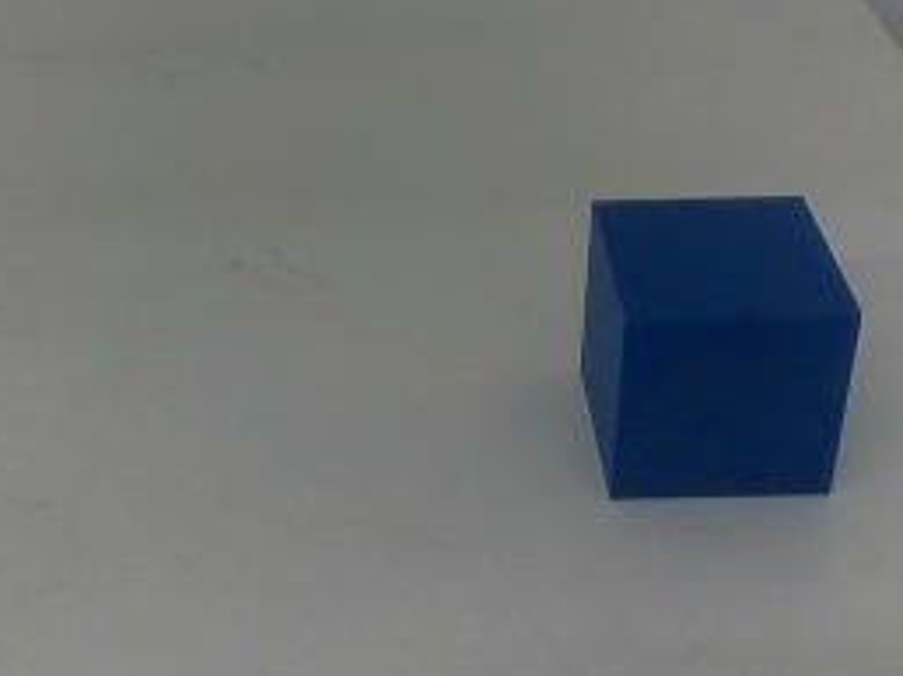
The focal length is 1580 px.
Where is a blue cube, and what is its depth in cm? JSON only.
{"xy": [726, 316], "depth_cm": 33.9}
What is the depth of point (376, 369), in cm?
41.0
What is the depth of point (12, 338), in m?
0.423
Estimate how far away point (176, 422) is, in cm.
39.3
